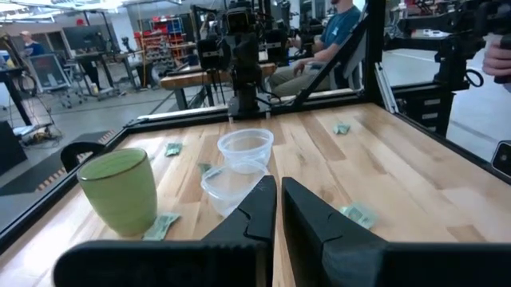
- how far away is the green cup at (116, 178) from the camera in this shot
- The depth is 33 cm.
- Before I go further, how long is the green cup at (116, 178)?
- Somewhere around 13 cm.
